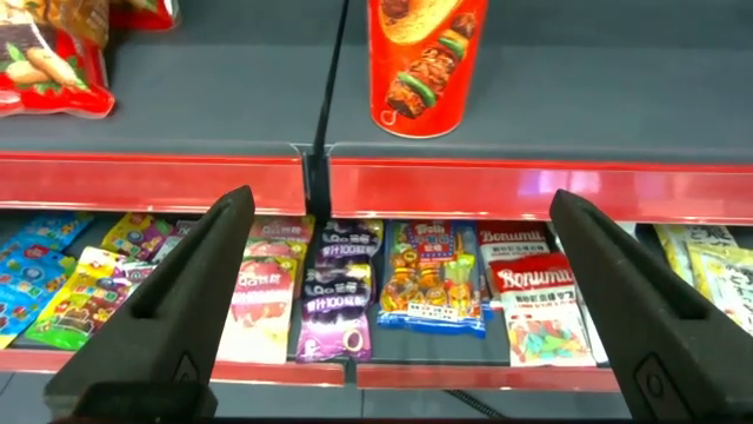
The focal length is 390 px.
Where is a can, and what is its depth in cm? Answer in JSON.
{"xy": [425, 31], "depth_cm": 20.2}
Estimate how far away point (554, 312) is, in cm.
57.7
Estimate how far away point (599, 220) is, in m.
0.106
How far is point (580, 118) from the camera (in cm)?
26.8
